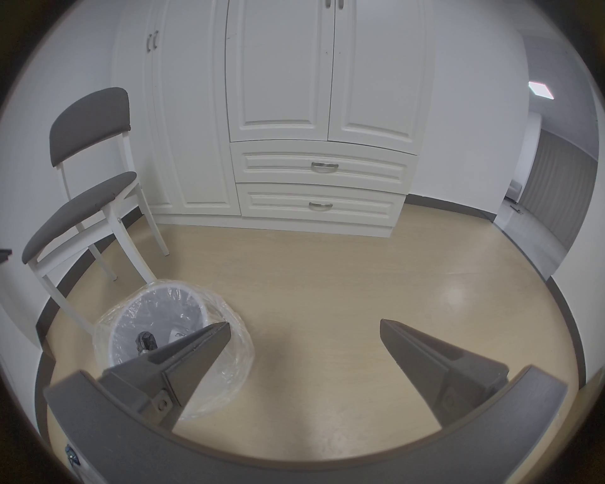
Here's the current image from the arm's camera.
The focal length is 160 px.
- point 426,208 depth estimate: 123.9 cm
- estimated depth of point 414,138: 51.2 cm
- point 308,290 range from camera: 57.4 cm
